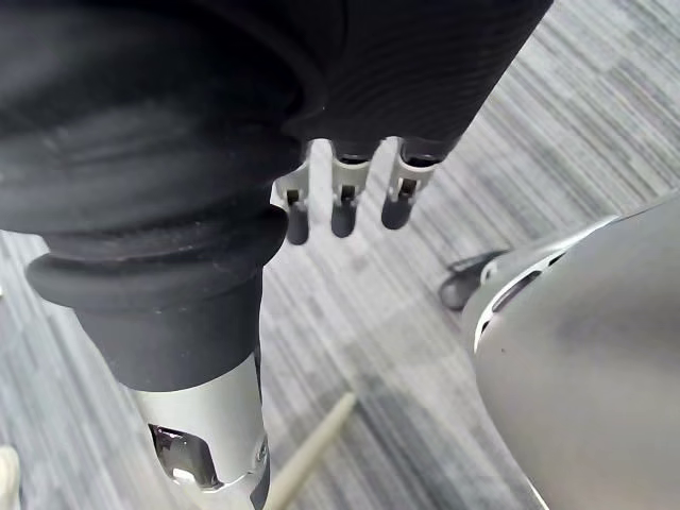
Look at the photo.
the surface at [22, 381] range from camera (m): 0.950
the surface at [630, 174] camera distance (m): 0.481
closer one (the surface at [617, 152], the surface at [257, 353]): surface at [257, 353]
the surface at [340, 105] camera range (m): 0.070
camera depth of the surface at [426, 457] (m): 0.555
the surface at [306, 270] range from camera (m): 0.647
